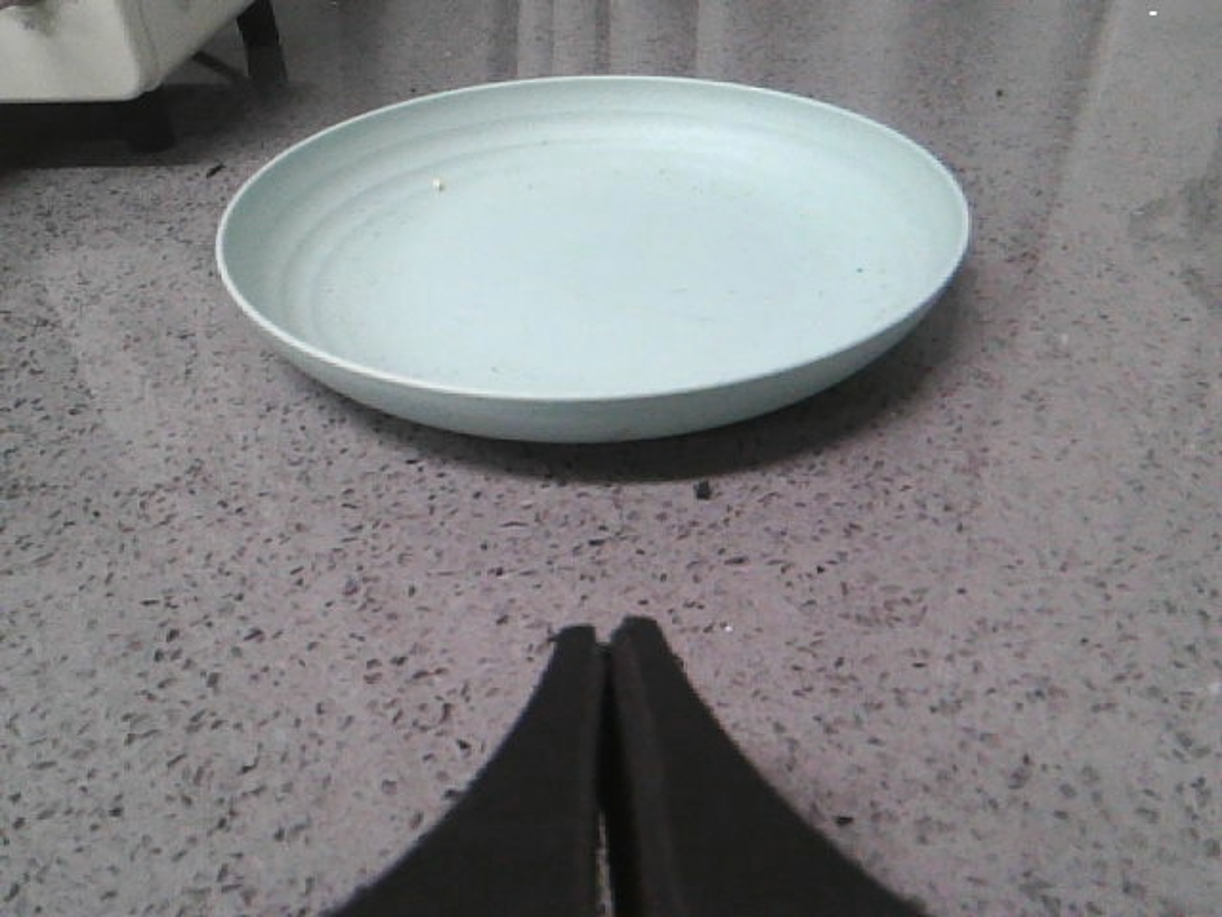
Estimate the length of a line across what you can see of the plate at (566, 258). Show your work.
Physical size ≈ 18.1 cm
Edge pixels: (218, 258), (961, 258)
Apparent size = 961 - 218 = 743 px
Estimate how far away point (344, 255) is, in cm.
28.1
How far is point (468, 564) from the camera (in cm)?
18.6
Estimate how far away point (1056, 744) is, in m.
0.151
